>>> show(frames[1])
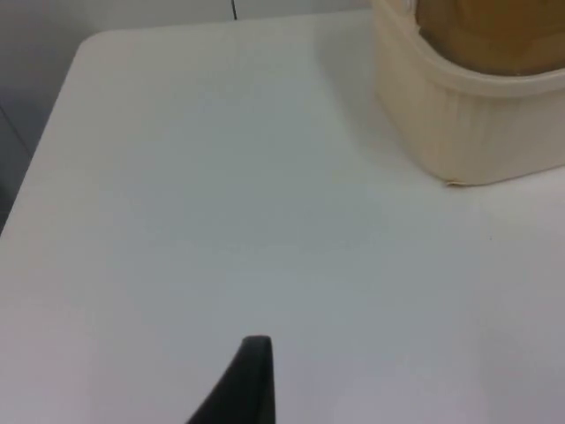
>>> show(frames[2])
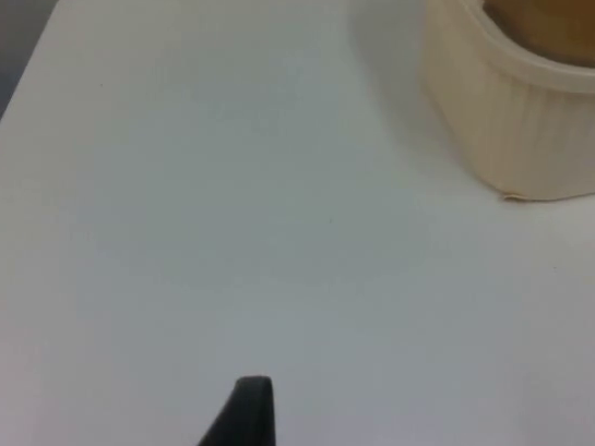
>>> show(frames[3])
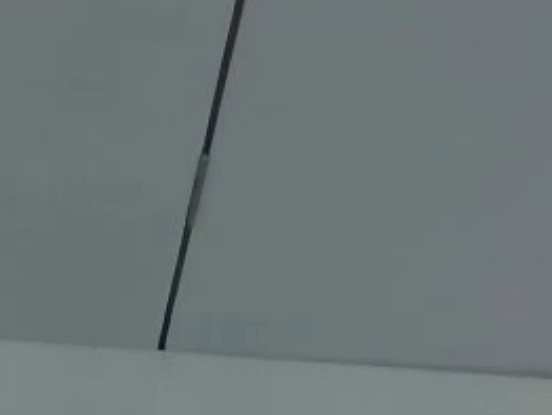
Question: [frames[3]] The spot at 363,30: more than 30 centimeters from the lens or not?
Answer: Yes

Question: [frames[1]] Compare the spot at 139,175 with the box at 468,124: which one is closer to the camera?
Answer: The box at 468,124

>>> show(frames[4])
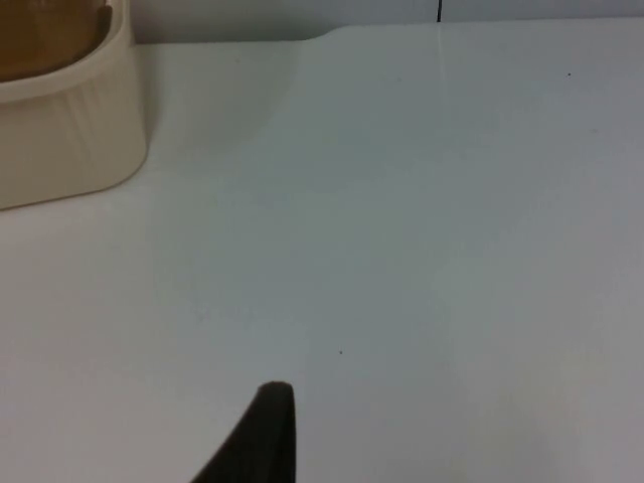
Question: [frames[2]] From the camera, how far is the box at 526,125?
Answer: 46.6 centimeters

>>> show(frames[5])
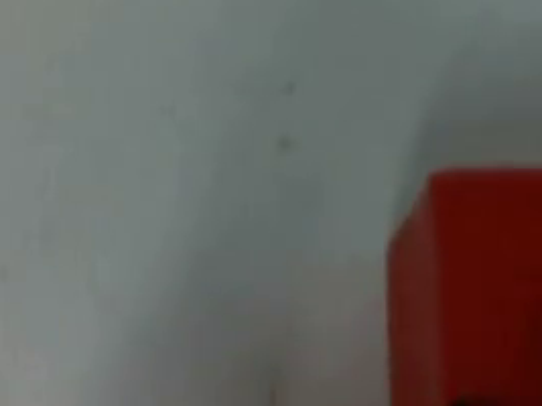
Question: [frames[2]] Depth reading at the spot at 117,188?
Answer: 54.2 centimeters

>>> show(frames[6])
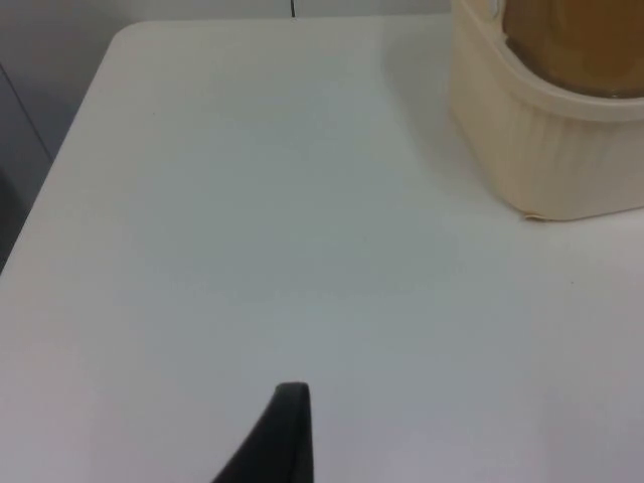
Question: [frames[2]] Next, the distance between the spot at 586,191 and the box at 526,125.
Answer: 9.0 centimeters

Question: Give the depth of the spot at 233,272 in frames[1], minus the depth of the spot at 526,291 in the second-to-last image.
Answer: 35.2 centimeters

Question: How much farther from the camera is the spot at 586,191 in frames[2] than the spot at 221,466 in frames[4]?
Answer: 43.3 centimeters

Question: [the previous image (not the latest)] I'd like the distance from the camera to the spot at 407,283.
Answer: 14.5 centimeters

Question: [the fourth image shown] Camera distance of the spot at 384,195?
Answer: 54.5 centimeters

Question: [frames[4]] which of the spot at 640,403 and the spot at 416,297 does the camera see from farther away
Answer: The spot at 416,297

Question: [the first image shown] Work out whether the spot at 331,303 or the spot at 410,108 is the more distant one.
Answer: The spot at 410,108

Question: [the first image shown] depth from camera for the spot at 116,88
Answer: 66.7 centimeters

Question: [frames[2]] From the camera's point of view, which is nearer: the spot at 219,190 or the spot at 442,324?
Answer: The spot at 442,324

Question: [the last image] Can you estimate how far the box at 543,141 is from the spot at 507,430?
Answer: 21.0 centimeters

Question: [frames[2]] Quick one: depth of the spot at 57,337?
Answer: 44.7 centimeters

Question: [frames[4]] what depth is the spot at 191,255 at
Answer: 50.9 centimeters

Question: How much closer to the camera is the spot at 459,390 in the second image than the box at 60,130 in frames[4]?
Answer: 8.9 centimeters

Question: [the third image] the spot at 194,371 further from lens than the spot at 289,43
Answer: Yes

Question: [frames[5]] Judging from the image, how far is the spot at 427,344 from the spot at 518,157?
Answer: 6.0 centimeters

